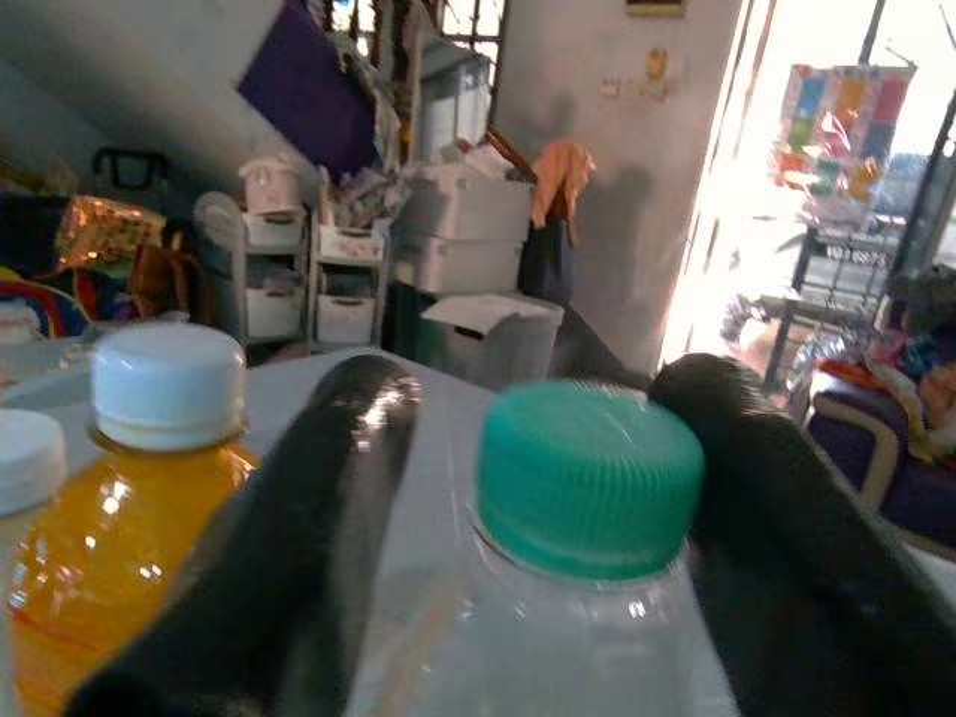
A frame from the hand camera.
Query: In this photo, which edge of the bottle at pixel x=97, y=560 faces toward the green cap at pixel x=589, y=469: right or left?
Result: right
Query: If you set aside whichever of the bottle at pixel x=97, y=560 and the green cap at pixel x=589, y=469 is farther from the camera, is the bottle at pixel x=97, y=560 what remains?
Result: no
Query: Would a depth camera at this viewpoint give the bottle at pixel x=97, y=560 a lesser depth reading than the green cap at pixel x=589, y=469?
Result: no
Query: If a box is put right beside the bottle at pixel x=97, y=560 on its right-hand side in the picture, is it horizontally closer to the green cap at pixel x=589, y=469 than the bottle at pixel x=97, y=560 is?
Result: yes
